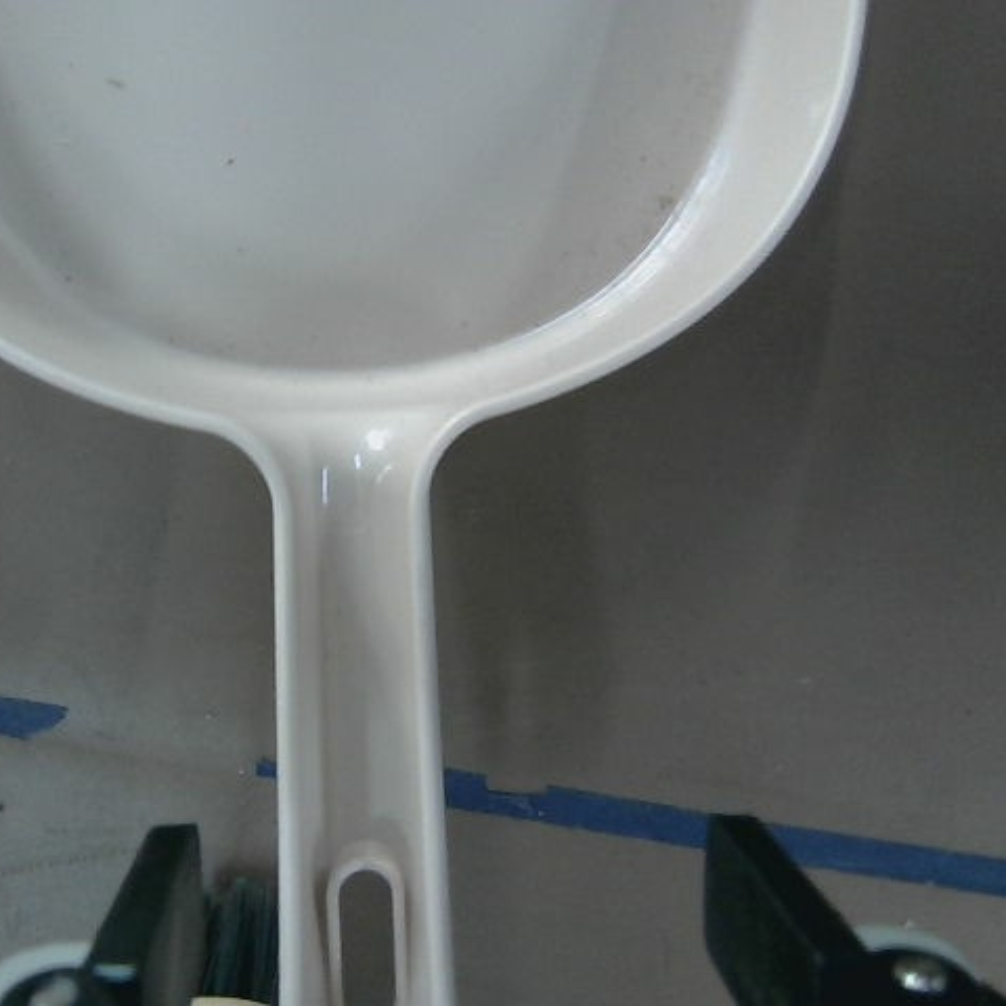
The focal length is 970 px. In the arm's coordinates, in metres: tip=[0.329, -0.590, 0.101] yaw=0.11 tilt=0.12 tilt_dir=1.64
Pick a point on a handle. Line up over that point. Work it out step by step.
Handle: at (359, 724)
Going straight down, the gripper lands at: (439, 815)
Offset right in the picture: about -0.014 m
Offset up in the picture: about 0.016 m
Picture right, in the arm's axes = (cos(yaw), sin(yaw)) = (cos(0.11), sin(0.11)) = (0.994, 0.110)
Picture up, in the arm's axes = (-sin(yaw), cos(yaw)) = (-0.110, 0.994)
Move = offset right * picture right + offset up * picture up = -0.014 * (0.994, 0.110) + 0.016 * (-0.110, 0.994) = (-0.016, 0.014) m
New position = tip + move = (0.329, -0.590) + (-0.016, 0.014) = (0.313, -0.576) m
Length of the move = sqrt((-0.016)^2 + 0.014^2) = 0.021 m
Lined up to begin with (within 0.02 m)? 0.021 >= 0.02, so no
